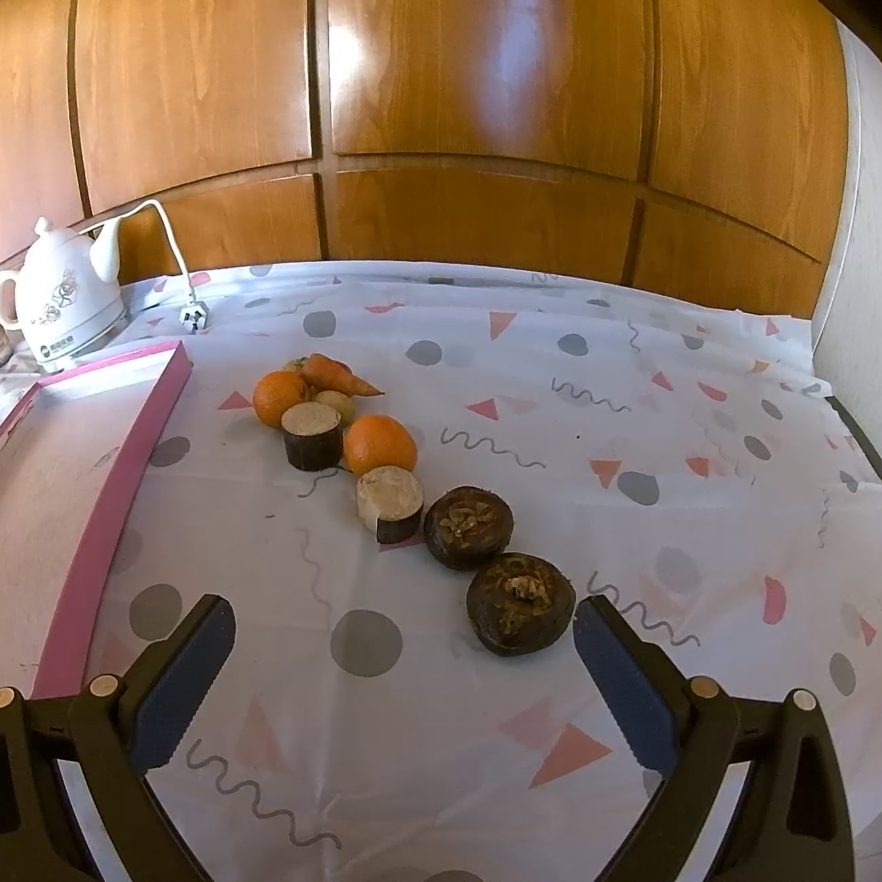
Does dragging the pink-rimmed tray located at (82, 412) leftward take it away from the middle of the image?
yes
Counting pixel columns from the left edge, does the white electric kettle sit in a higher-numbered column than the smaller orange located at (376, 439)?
no
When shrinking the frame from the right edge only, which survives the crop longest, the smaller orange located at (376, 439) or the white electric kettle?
the white electric kettle
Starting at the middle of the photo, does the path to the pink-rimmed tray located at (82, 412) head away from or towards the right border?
away from
